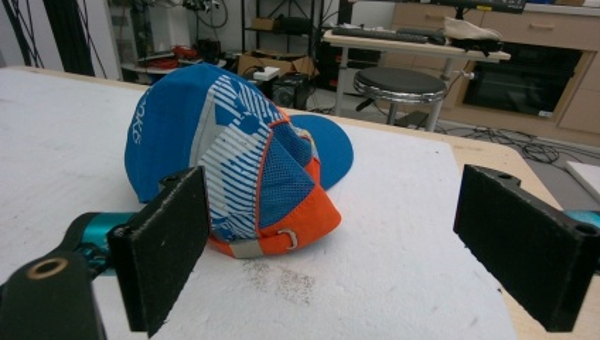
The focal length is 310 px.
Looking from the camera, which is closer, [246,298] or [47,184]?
[246,298]

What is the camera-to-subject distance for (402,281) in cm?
20.5

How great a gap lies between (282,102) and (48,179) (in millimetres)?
1609

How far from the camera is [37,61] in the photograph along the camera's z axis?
114.3cm

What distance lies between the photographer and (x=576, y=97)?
2.103 metres

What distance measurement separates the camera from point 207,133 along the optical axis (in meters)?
0.186

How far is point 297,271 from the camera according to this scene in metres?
0.207

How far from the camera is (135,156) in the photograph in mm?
221

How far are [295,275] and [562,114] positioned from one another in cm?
277.2

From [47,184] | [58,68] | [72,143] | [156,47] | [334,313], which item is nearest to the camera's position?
[334,313]

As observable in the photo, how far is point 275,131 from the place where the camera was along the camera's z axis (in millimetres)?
220

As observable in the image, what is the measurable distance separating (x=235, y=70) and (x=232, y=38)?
38.1 cm

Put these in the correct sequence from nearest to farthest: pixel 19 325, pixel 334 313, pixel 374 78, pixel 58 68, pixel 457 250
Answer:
1. pixel 19 325
2. pixel 334 313
3. pixel 457 250
4. pixel 374 78
5. pixel 58 68

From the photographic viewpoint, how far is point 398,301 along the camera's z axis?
192mm

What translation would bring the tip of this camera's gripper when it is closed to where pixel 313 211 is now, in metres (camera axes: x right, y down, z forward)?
(0.000, 0.022, 0.094)

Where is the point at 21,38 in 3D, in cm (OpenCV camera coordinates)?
(-97.0, -45.4, 106.9)

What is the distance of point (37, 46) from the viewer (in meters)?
1.691

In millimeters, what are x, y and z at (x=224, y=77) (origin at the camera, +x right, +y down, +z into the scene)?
(-49, -60, 200)

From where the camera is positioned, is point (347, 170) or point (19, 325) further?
point (347, 170)

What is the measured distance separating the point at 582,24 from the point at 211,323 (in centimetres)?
275.7

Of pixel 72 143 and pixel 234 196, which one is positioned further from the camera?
pixel 72 143

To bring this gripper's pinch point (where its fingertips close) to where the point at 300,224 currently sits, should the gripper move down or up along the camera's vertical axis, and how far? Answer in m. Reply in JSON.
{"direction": "down", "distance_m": 0.030}

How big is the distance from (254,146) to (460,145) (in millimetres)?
368

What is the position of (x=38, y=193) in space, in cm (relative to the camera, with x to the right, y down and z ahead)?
(-22.1, 2.0, 25.8)

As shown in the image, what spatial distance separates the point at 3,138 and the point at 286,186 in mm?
355

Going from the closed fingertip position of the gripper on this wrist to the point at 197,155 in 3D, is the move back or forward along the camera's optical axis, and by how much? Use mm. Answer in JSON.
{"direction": "forward", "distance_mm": 74}

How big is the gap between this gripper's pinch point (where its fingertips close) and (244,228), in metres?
0.100
